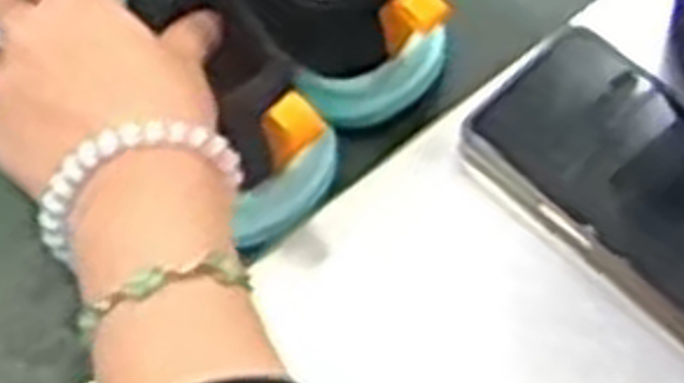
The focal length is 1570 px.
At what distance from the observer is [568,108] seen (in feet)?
1.995

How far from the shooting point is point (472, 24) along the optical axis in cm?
71.2

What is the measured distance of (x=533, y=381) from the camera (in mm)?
587

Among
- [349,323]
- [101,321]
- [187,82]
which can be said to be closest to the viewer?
[101,321]

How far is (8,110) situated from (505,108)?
0.188 meters

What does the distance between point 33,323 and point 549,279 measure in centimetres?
20.0

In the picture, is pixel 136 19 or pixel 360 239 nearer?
pixel 136 19

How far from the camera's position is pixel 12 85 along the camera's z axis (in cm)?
55.1

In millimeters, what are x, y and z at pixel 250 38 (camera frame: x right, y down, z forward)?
(-36, -60, 617)

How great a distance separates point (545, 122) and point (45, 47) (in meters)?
0.191

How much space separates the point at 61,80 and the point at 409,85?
14.9 cm

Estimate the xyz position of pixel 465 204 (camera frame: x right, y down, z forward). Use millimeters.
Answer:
(49, 5, 624)

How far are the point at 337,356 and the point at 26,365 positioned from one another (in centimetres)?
11.8

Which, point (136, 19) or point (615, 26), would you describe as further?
point (615, 26)

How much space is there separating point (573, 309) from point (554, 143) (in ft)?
0.210

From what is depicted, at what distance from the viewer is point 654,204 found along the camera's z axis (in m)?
0.591

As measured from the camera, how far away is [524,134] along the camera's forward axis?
60.6 centimetres

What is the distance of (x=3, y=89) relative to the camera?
55.1 centimetres

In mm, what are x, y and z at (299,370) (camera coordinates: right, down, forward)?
(-16, 70, 623)

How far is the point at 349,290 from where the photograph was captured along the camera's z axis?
2.066ft

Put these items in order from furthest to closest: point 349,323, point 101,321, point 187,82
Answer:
point 349,323, point 187,82, point 101,321

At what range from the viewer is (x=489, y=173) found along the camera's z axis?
2.022 ft
